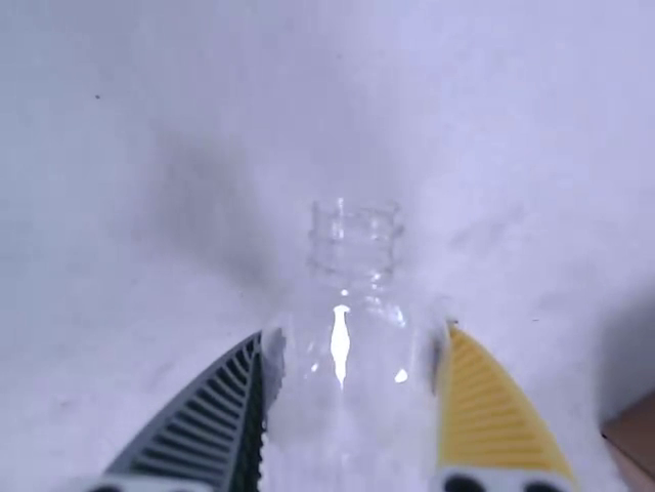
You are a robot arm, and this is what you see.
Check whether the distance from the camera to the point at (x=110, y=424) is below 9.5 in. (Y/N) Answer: Y
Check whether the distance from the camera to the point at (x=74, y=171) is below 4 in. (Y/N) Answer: N
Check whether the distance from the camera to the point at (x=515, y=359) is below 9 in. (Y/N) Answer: Y
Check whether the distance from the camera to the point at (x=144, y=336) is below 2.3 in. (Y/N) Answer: N
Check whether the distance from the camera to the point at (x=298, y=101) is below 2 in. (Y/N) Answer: N
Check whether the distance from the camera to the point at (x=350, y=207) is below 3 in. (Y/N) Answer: N
